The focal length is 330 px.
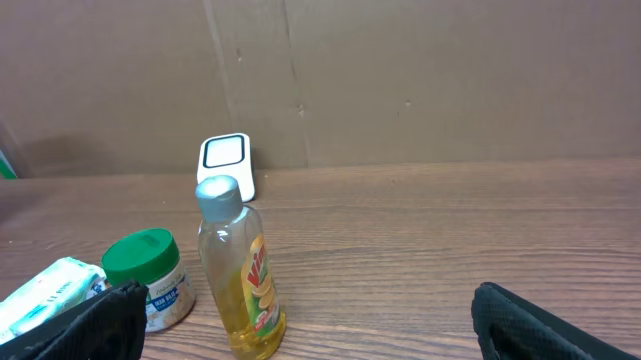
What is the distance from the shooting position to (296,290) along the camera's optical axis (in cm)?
35.4

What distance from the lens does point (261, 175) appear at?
2.134 feet

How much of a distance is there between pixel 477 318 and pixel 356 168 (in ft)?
1.760

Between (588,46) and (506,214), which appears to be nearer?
(506,214)

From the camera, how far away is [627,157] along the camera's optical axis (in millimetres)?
531

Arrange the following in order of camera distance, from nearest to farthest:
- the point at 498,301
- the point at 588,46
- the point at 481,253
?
1. the point at 498,301
2. the point at 481,253
3. the point at 588,46

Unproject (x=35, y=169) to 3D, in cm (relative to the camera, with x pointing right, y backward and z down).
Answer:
(-73.4, -83.6, -2.4)

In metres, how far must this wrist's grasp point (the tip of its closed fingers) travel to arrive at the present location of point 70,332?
0.058

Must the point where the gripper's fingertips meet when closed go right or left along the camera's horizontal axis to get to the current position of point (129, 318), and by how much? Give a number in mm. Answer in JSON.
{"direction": "left", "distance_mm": 50}

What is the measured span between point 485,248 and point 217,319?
307mm

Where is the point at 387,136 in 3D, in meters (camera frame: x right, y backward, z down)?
(0.129, -0.603, -0.078)

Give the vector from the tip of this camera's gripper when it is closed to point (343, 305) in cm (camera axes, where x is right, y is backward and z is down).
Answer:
(2.6, -23.2, 9.3)

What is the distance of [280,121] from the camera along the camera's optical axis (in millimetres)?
633

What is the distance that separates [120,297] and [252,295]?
18.6 centimetres

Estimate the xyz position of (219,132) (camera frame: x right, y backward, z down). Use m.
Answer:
(-0.203, -0.673, -0.096)

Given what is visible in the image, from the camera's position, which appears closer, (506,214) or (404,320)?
(404,320)

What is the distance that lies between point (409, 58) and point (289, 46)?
0.205 m

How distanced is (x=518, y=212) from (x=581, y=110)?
23.7cm

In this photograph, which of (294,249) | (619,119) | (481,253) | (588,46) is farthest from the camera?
(619,119)

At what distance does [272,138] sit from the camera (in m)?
0.653

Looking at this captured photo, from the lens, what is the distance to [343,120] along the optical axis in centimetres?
60.7

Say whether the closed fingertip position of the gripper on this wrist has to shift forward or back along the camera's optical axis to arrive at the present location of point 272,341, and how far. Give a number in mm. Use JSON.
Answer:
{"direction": "forward", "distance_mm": 189}

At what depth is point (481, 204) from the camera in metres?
0.459

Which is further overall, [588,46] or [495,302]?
[588,46]

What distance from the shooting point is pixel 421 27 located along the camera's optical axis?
513mm

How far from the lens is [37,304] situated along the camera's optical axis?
0.297 metres

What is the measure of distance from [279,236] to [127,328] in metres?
0.369
